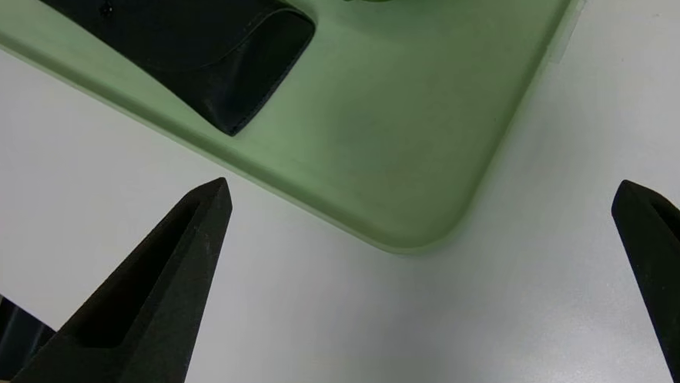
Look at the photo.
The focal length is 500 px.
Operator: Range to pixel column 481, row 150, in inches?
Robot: Approximately 9 in.
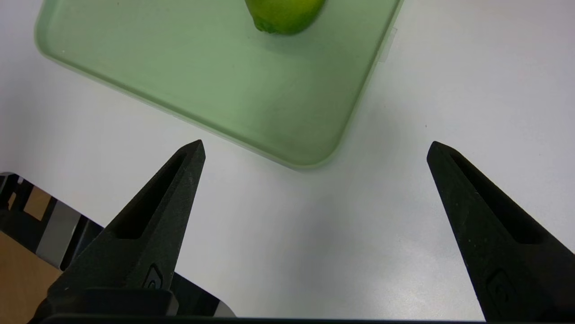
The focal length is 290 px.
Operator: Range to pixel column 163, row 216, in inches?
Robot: Approximately 3 in.
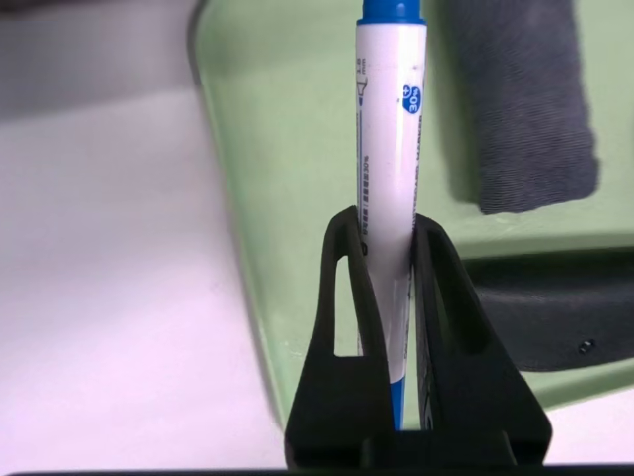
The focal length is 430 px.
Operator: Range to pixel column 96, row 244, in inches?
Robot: Approximately 9 in.
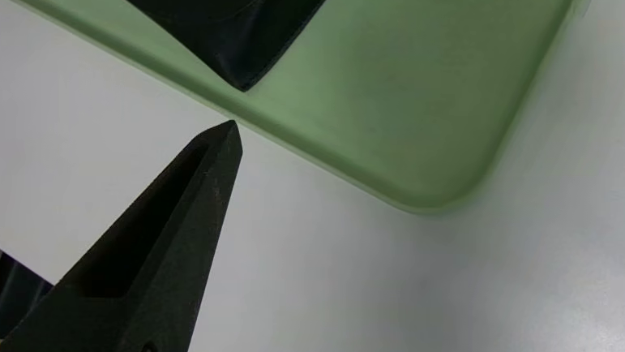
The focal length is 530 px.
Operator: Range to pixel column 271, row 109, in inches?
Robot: Approximately 11 in.
